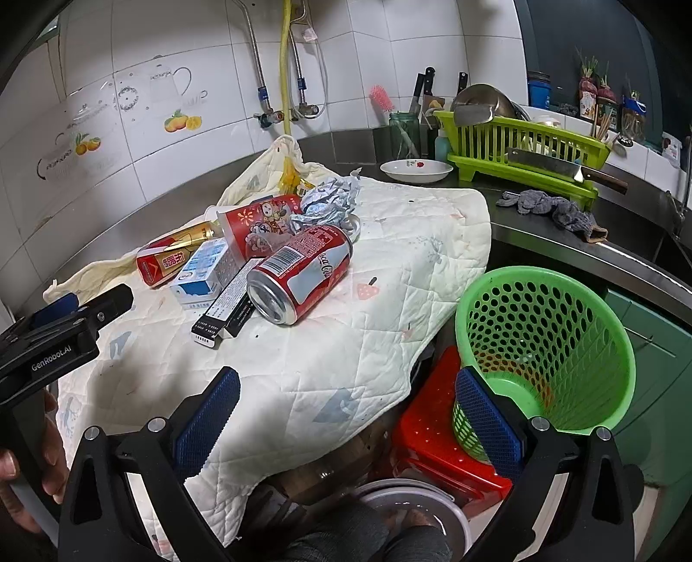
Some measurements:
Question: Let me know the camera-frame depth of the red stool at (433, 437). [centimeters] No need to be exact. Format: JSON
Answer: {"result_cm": 41}

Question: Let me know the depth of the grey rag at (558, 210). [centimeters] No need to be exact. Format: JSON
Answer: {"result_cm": 35}

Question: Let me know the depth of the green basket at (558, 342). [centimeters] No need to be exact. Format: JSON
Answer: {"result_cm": 34}

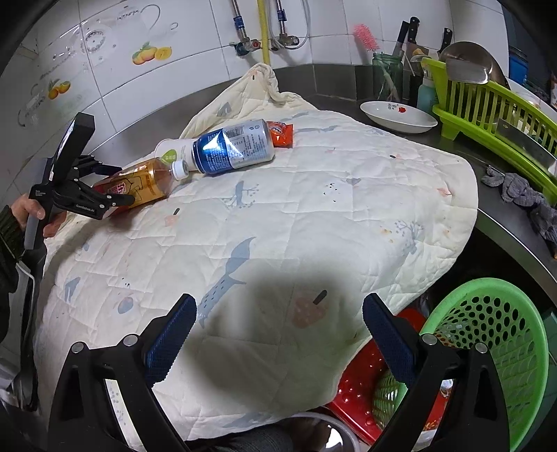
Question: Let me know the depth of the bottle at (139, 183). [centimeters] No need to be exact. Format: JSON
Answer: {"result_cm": 25}

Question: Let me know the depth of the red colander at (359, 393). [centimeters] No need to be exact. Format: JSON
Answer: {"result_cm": 31}

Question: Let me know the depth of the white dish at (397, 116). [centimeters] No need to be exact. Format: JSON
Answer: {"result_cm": 40}

